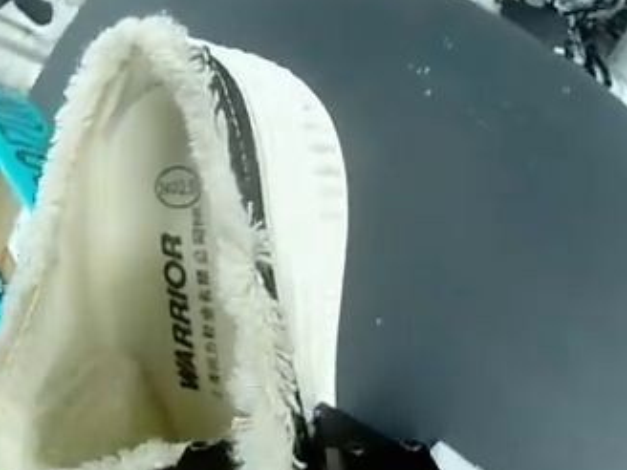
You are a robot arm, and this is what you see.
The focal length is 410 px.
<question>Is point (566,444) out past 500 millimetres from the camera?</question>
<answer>No.</answer>
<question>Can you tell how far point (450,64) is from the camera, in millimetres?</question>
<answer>Depth: 347 millimetres.</answer>
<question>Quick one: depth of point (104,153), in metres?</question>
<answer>Approximately 0.097 metres.</answer>
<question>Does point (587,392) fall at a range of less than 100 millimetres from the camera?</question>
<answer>No.</answer>
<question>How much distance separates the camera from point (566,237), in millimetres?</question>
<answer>Maybe 308 millimetres.</answer>
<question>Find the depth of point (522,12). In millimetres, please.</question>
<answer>That's 883 millimetres.</answer>
